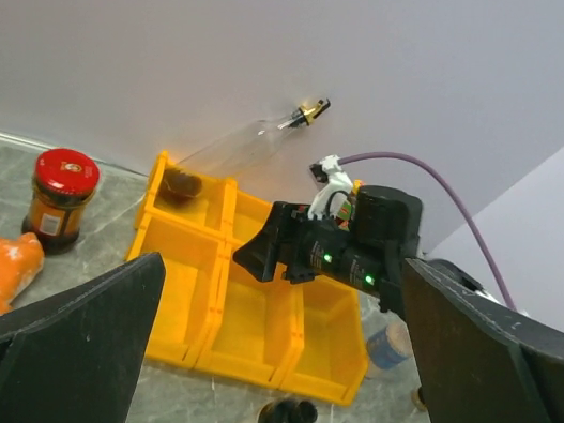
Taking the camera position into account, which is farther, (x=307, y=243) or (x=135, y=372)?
(x=307, y=243)

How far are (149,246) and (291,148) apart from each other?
297 millimetres

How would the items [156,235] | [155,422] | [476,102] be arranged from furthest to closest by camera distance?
[476,102], [156,235], [155,422]

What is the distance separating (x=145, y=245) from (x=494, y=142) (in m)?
0.678

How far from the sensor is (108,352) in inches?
4.31

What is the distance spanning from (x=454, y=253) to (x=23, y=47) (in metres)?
0.938

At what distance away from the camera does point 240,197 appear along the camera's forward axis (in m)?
0.760

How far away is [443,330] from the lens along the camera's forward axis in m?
0.105

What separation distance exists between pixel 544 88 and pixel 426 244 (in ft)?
1.504

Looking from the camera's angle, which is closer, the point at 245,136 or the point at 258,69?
the point at 258,69

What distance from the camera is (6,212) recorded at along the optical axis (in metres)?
0.555

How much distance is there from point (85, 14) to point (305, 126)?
35.7cm

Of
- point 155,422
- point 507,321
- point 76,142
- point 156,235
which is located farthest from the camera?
point 76,142

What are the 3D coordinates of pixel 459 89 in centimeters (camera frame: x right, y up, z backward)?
(30.5, 20.9, -70.6)

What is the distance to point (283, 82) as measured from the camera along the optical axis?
2.133 ft

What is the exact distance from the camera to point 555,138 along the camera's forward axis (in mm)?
830

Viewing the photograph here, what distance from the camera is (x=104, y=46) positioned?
0.564 meters

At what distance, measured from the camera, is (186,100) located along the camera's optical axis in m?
0.648

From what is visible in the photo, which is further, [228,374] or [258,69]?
[258,69]

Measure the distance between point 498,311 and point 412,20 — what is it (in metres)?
0.609

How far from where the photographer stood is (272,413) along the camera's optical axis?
44.6cm

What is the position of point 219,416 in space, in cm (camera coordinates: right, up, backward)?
(-7.8, -25.9, -52.8)

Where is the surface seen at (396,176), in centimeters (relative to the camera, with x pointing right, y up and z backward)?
(23.3, 7.2, -84.6)
